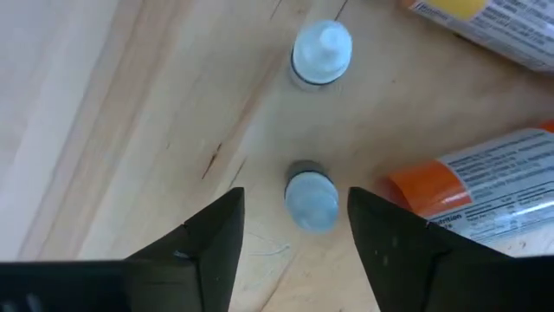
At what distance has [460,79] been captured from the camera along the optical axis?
115mm

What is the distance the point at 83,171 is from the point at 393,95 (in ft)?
0.46

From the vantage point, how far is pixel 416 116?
0.386 ft

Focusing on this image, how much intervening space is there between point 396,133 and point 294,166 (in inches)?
1.77

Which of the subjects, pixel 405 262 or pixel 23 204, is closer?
pixel 405 262

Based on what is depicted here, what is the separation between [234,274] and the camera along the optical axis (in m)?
0.09

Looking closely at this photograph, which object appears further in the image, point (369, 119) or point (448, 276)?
point (369, 119)

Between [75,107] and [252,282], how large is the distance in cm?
11.1

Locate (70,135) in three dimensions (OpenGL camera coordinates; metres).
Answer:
(-0.091, 0.009, -0.123)

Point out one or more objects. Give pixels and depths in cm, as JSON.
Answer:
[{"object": "small white-capped dropper", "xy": [312, 195], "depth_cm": 8.5}]

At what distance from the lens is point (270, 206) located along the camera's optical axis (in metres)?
0.12

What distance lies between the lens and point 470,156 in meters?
0.10

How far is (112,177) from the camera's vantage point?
0.12 metres

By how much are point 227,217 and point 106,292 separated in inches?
1.74

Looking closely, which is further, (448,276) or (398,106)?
(398,106)

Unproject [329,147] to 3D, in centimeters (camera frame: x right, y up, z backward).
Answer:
(2.2, 0.3, -12.0)

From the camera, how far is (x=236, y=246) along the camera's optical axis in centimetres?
8.9

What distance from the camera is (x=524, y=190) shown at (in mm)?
87
